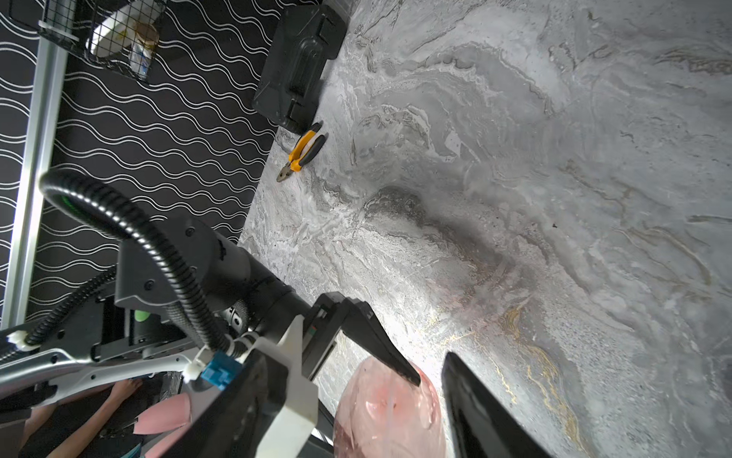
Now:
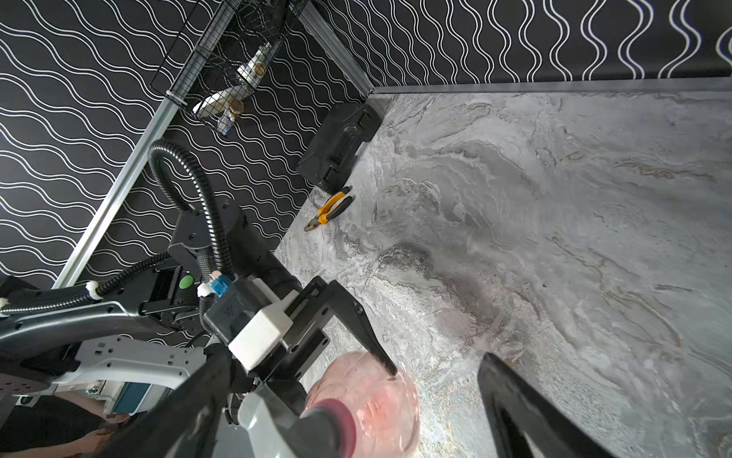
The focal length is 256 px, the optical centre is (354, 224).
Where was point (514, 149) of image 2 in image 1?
[521, 50]
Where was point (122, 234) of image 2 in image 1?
[64, 222]
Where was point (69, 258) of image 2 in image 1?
[9, 261]
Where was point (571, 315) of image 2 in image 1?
[584, 257]
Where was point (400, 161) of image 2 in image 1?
[376, 82]
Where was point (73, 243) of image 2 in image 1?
[7, 243]
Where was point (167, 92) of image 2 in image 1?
[40, 23]
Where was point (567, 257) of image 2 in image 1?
[584, 190]
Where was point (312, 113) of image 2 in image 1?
[258, 27]
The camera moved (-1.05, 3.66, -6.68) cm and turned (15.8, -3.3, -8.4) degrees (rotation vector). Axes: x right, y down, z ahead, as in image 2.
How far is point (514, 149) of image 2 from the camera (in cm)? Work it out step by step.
Match in image 1: (521, 50)
Lens distortion: small, but non-square pixels can throw off triangulation
Depth by eye ≈ 41.1 cm
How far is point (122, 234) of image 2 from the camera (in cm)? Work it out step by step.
Match in image 1: (64, 222)
Lens distortion: small
Corrected for the turn = (64, 222) rotated by (-15.8, 3.3, 8.4) degrees = (90, 252)
Shift in x = 90 − 122 = -32 px
Pixels from centre = 90 − 354 = -264 px
Depth = (focal length × move right − pixels from centre × move ahead) ÷ shift = (256 × (-1.05) − (-264) × (-6.68)) ÷ (-32) = (-268.8 − 1763.52) ÷ (-32) = -2032.32 ÷ (-32) = 63.5 cm
